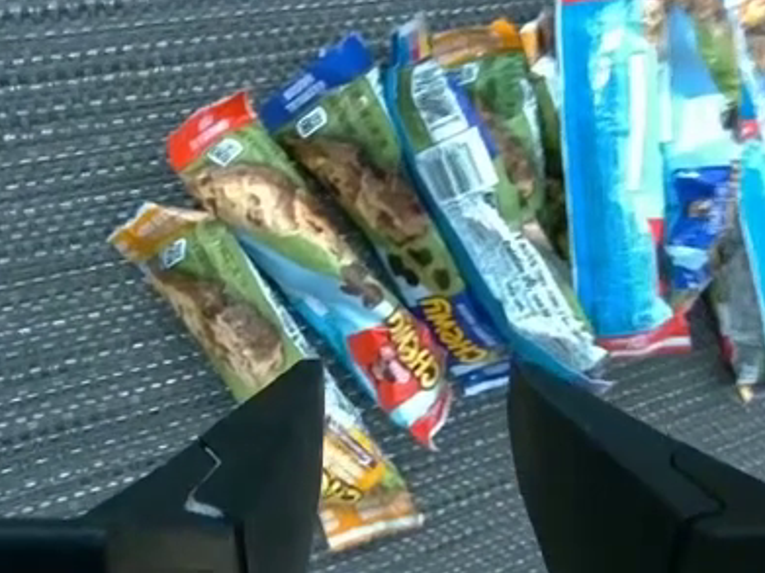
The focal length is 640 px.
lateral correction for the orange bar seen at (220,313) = 2.0 inches left.
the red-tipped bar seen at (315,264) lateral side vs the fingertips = Left.
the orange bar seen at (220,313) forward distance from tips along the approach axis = 3.0 inches.
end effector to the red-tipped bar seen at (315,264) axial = 3.5 inches.
